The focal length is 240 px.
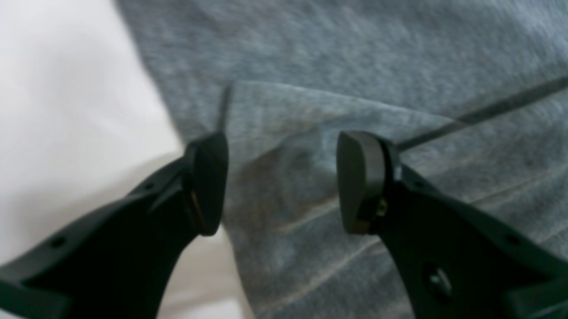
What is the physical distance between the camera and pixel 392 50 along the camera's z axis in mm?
132

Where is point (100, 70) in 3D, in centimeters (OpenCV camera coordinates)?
(-12.1, -5.9, 15.4)

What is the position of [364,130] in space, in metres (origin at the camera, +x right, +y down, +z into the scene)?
(0.044, -0.019, 0.139)

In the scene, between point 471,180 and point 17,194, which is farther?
point 17,194

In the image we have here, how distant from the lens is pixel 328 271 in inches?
6.24

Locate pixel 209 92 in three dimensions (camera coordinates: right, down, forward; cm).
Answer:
(-4.8, -4.2, 14.6)

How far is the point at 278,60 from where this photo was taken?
0.138 metres

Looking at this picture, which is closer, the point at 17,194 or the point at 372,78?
the point at 372,78

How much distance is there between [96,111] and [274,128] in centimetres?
12.3

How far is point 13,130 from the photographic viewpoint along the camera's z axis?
0.174 metres

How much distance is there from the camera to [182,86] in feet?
0.486

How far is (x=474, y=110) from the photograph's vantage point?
13.5 centimetres

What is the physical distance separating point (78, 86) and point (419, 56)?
21.3 centimetres

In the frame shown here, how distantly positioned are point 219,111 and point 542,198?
0.654 ft

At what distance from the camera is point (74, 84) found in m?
0.159

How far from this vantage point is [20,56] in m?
0.161

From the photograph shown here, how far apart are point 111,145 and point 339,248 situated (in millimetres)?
167

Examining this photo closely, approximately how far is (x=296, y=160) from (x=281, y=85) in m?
0.045

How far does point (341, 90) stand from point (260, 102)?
1.85 inches

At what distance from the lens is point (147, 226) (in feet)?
0.226
